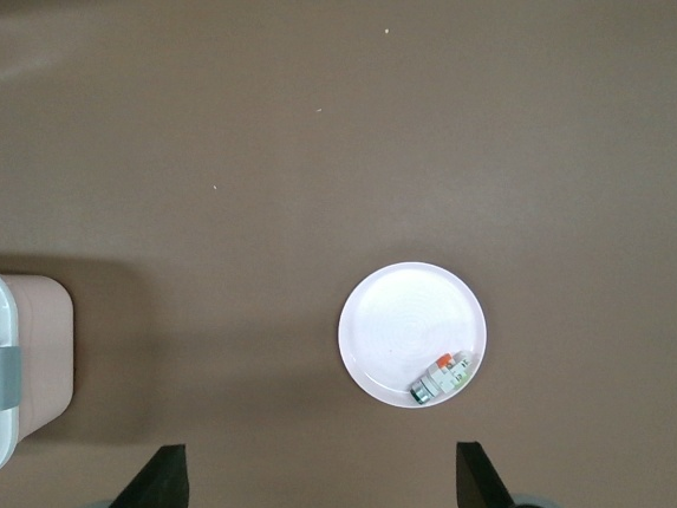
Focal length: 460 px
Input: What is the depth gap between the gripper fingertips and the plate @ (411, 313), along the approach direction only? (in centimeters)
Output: Around 41.9 centimeters
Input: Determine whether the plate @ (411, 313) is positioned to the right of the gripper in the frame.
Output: Yes
